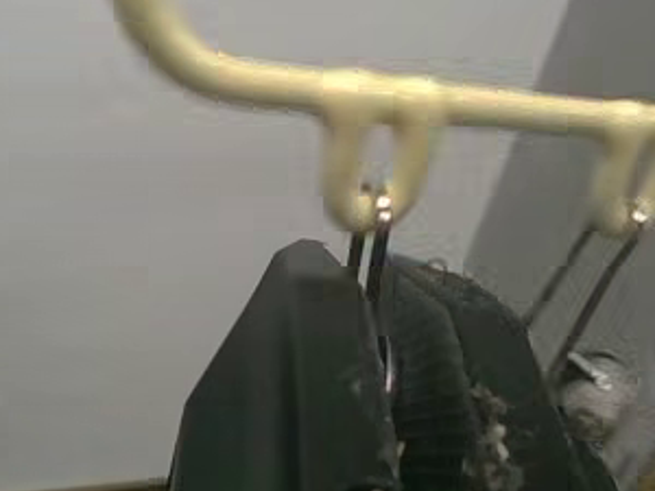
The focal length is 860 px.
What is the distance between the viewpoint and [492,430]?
0.226 feet

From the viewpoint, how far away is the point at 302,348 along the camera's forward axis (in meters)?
0.070

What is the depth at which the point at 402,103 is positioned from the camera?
97 millimetres

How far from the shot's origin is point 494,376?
0.073 meters

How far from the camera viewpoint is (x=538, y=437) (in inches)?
2.72

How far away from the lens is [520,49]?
825mm

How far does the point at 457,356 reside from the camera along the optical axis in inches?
2.97

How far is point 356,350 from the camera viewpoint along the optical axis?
7.1 cm

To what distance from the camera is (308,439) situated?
0.208 feet
